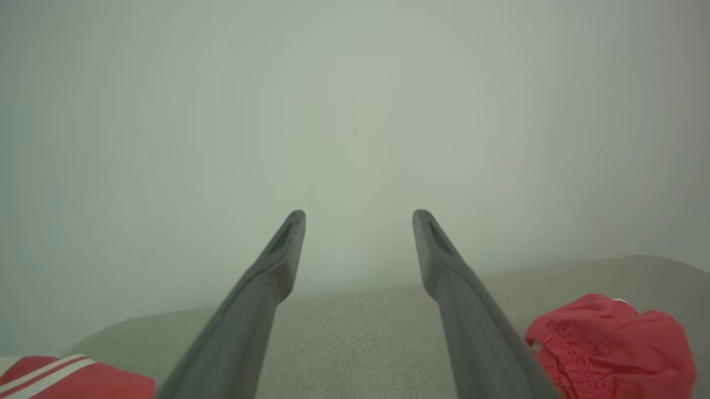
Q: Checking: how far is the pale wall seen at (x=355, y=83) from my camera right now (millimetres)? Leave out the unit.
A: 471
Q: How far away from the viewer does the point at (x=418, y=195) sit (millimetres)? Leave out the unit.
A: 548
Q: What is the depth value of the point at (x=246, y=60) (millimetres)? Leave out the unit.
A: 436
